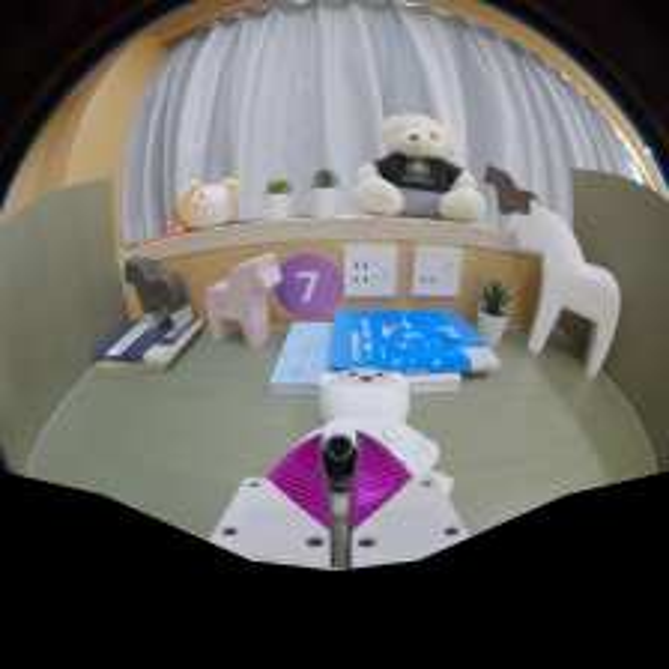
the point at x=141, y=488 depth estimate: 17.0 cm
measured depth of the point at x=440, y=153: 38.4 cm
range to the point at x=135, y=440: 22.5 cm
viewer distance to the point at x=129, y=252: 43.1 cm
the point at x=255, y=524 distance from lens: 6.7 cm
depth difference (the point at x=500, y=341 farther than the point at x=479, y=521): 26.0 cm
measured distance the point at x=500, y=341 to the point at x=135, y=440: 58.6 cm
